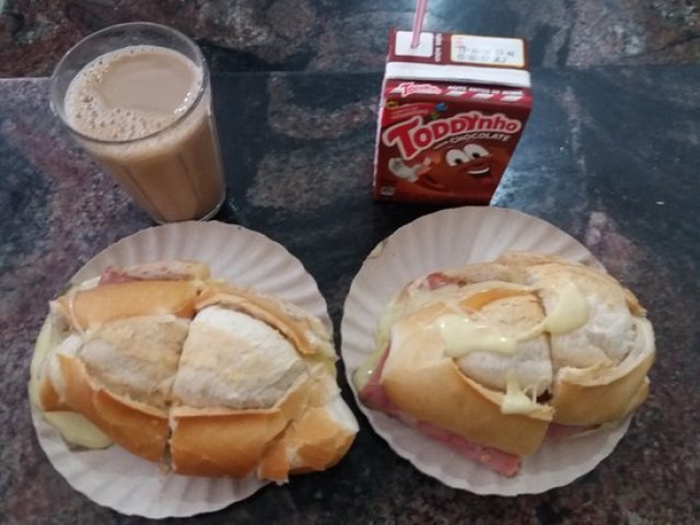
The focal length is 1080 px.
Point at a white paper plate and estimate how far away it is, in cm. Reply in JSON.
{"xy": [230, 266], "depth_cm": 57.7}
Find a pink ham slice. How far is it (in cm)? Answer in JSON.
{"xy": [436, 432], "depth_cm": 52.6}
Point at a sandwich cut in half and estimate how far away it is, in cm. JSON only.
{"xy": [193, 375], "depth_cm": 49.2}
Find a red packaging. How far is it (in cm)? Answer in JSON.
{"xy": [448, 116], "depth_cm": 53.9}
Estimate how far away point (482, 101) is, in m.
0.530
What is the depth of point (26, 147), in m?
0.641
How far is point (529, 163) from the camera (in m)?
0.634
